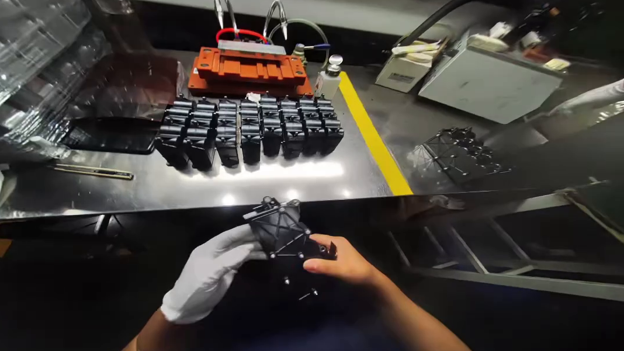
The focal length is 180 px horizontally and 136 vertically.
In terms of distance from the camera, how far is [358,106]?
1.929 ft

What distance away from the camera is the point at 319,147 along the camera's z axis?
1.400 feet

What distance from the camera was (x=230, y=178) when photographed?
17.46 inches

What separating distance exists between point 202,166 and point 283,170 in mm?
202

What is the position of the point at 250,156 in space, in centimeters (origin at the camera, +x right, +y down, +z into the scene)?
(-12.8, -5.2, 37.2)

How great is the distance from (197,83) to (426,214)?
3.590 ft

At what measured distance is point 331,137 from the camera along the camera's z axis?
16.07 inches

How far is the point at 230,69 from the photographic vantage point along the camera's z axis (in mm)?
439

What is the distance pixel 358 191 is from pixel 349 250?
0.221 m

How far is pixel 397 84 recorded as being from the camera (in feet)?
2.268

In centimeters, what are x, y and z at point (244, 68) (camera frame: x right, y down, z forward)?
(-16.8, -35.0, 45.4)

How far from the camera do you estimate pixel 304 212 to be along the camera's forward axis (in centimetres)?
152.9

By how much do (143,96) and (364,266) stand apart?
0.688 meters

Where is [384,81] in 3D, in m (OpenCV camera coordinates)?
(0.243, -0.429, 0.694)

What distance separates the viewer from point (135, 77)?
433 mm

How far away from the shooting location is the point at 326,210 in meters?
1.436

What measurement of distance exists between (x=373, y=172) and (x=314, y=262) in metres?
0.324
